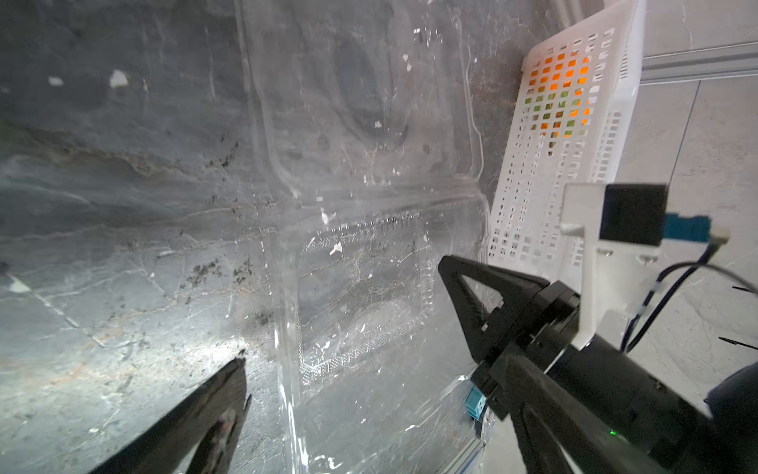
The white basket at (569, 127) sits 12.8 inches from the gripper's fingertips.
